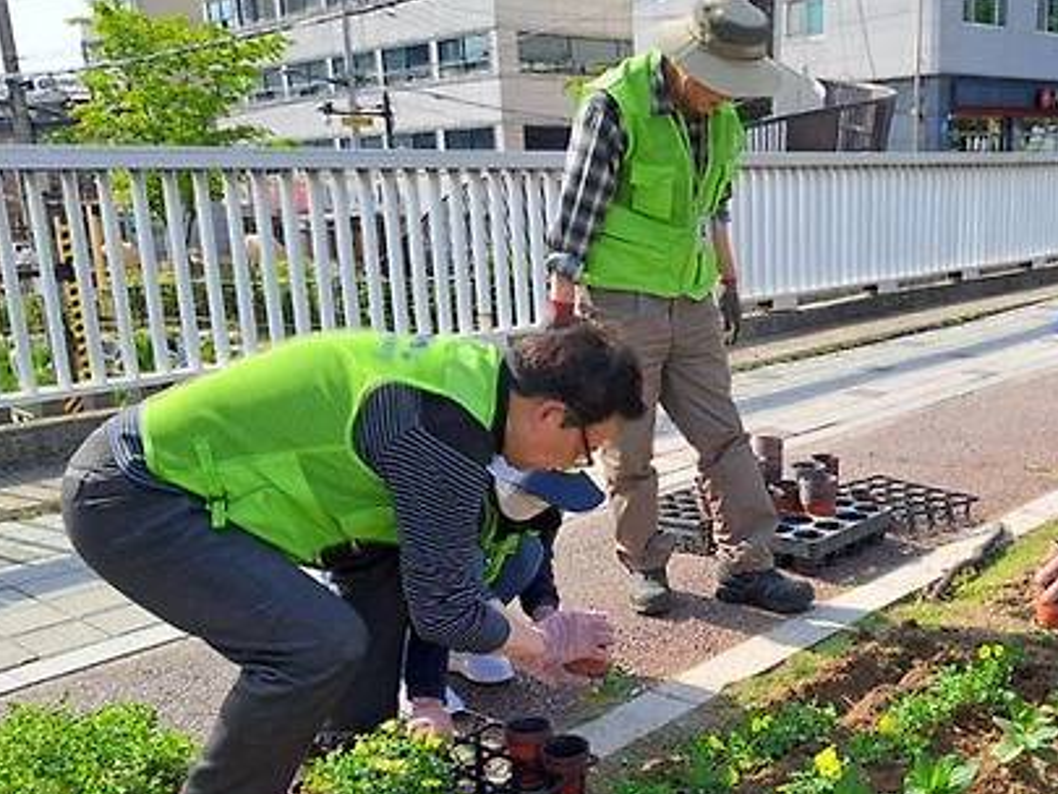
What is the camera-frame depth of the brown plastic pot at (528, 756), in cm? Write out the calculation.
Opposite edges: (528, 715), (528, 788)
Real size across the line of sight ~ 17.8 cm
Apparent size = 788 - 715 = 73 px
Focal length ~ 1270 px
Distance from the camera = focal length * real size / apparent size = 1270 * 17.8 / 73 = 309.7 cm
